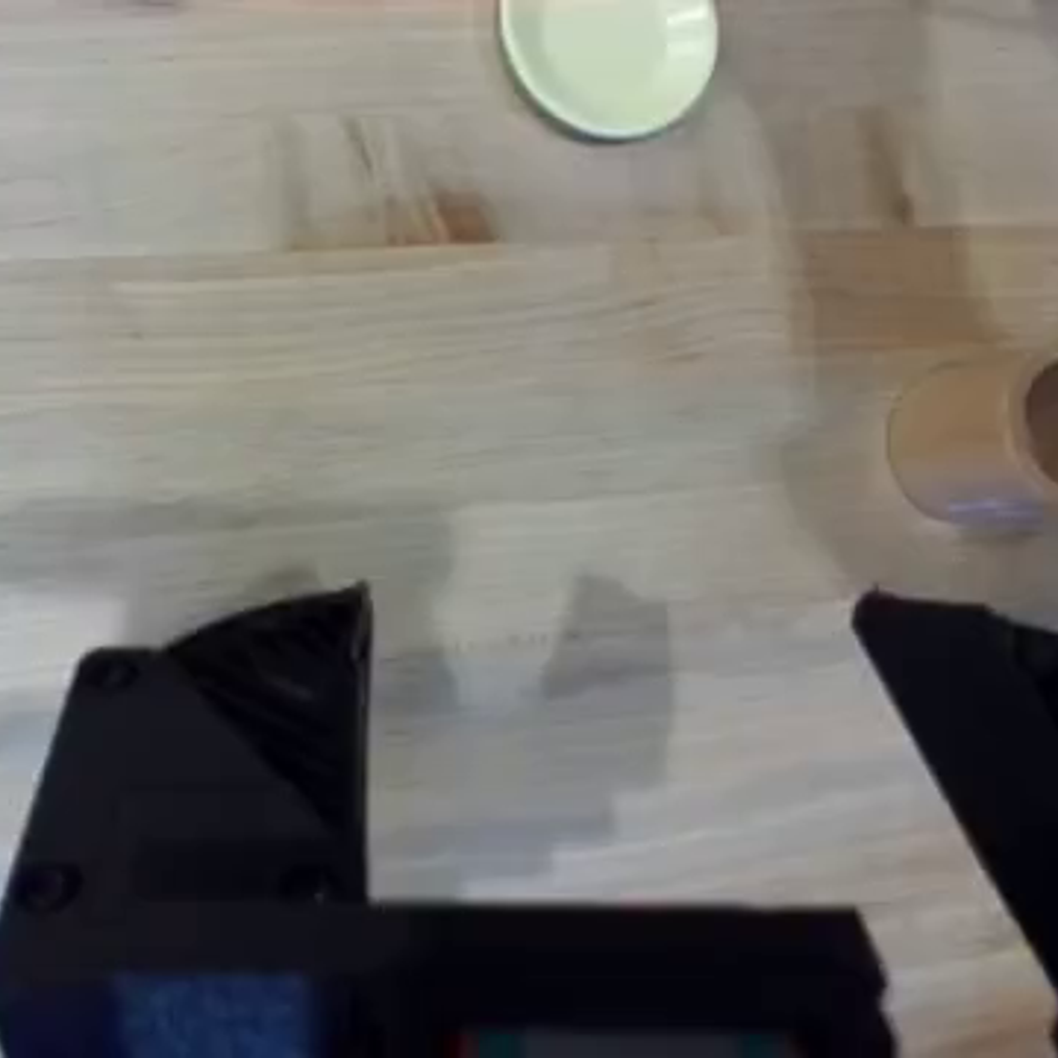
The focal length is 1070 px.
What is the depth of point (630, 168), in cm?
38.3
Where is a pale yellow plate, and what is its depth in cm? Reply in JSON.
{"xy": [612, 63], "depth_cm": 37.9}
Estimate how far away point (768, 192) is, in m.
0.394
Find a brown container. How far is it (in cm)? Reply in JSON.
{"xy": [1024, 442], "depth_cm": 34.5}
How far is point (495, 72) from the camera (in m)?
0.375
